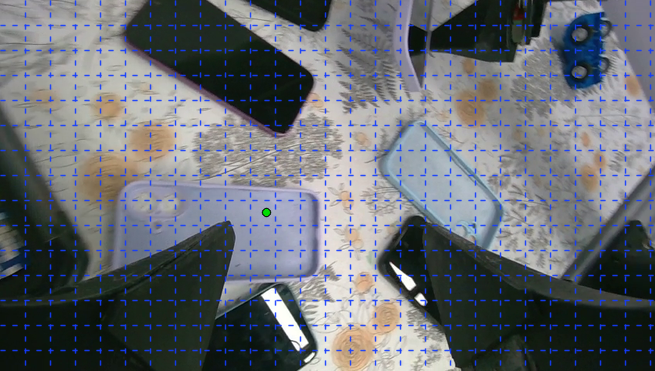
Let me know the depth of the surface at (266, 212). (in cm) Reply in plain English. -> That's 27.3 cm.
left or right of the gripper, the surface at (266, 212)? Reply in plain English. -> Left.
